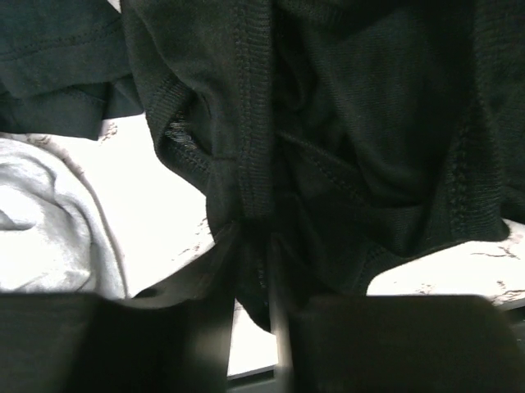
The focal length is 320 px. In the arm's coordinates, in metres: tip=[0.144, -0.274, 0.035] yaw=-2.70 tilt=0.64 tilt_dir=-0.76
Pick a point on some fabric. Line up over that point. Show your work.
Fabric: pixel (55, 243)
Going straight down, the gripper lands at: (250, 240)
Offset right in the image ~ -0.116 m
Offset up in the image ~ -0.015 m
Image right, in the arm's axes = (cos(yaw), sin(yaw)) = (cos(-2.70), sin(-2.70)) = (-0.904, -0.427)
Image up, in the arm's axes = (-sin(yaw), cos(yaw)) = (0.427, -0.904)
Move = offset right * image right + offset up * image up = -0.116 * (-0.904, -0.427) + (-0.015) * (0.427, -0.904) = (0.098, 0.063) m
New position = tip + move = (0.144, -0.274) + (0.098, 0.063) = (0.242, -0.211) m
Distance to move = sqrt(0.098**2 + 0.063**2) = 0.117 m
Lined up before the move (within 0.02 m)? 0.117 >= 0.02, so no
